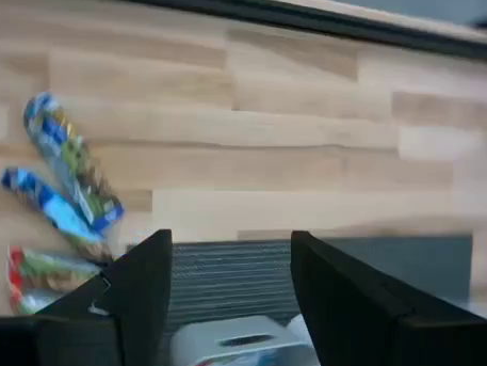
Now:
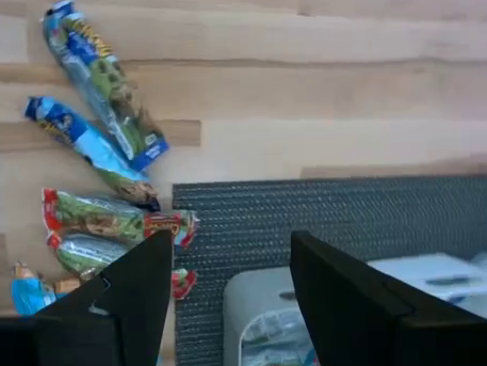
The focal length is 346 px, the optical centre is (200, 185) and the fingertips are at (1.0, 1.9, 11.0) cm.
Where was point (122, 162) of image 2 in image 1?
[83, 225]
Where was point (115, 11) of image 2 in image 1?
[85, 102]
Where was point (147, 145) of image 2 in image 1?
[105, 210]
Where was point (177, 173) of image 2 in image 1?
[131, 234]
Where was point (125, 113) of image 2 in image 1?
[88, 183]
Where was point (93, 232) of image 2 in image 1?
[52, 286]
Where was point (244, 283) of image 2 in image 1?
[191, 332]
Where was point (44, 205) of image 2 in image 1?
[9, 261]
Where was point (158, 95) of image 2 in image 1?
[117, 169]
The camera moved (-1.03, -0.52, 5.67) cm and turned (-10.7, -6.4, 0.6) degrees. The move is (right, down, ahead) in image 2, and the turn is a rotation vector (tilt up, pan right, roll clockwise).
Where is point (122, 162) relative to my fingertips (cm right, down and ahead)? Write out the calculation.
Match in image 1: (83, 225)
Lens distortion: small
Corrected for the turn = (83, 225) rotated by (10.7, 6.4, -0.6) degrees = (125, 161)
Disparity in x = 125 - 122 = 3 px, too small to triangulate
Depth ≈ 27.2 cm
Right of the camera = (x - centre x) × depth / focal length = (122 - 200) × 27.2 / 346 = -6.1 cm
Down from the camera = (y - centre y) × depth / focal length = (162 - 185) × 27.2 / 346 = -1.8 cm
From the fingertips = (right, down, depth) - fingertips = (-6.1, -1.8, 27.2) - (1.0, 1.9, 11.0) = (-7.1, -3.7, 16.2) cm
If I closed now, would that point be between the fingertips? no
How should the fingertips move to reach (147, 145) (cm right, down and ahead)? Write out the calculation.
Match in image 1: (105, 210)
Lens distortion: small
Corrected for the turn = (105, 210) rotated by (10.7, 6.4, -0.6) degrees = (145, 146)
Disparity in x = 145 - 147 = -2 px, too small to triangulate
Depth ≈ 28.2 cm
Right of the camera = (x - centre x) × depth / focal length = (147 - 200) × 28.2 / 346 = -4.3 cm
Down from the camera = (y - centre y) × depth / focal length = (145 - 185) × 28.2 / 346 = -3.3 cm
From the fingertips = (right, down, depth) - fingertips = (-4.3, -3.3, 28.2) - (1.0, 1.9, 11.0) = (-5.3, -5.2, 17.2) cm
If I closed now, would that point be between the fingertips? no
